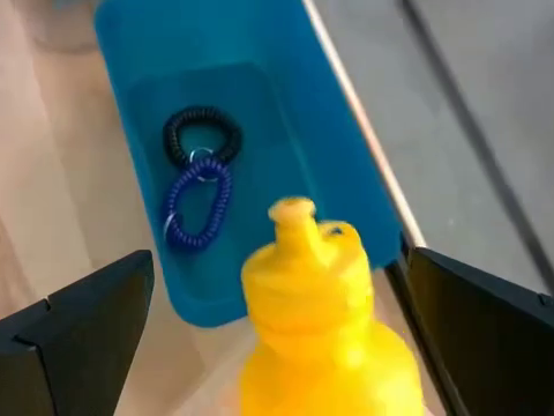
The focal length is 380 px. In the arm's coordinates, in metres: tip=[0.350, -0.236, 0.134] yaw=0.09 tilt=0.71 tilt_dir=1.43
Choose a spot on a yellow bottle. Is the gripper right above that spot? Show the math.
Yellow bottle: at (311, 319)
Going straight down, the gripper lands at: (276, 277)
Error right in the image ≈ 0.012 m
Error up in the image ≈ -0.014 m
Image right, in the arm's axes = (cos(yaw), sin(yaw)) = (cos(0.09), sin(0.09)) = (0.996, 0.090)
Image up, in the arm's axes = (-sin(yaw), cos(yaw)) = (-0.090, 0.996)
Move = error right × image right + error up × image up = 0.012 × (0.996, 0.090) + (-0.014) × (-0.090, 0.996) = (0.013, -0.013) m
New position = tip + move = (0.350, -0.236) + (0.013, -0.013) = (0.363, -0.249) m
Length of the move = √(0.013² + (-0.013)²) = 0.018 m
Lined up (within 0.02 m)? 0.018 < 0.02, so yes
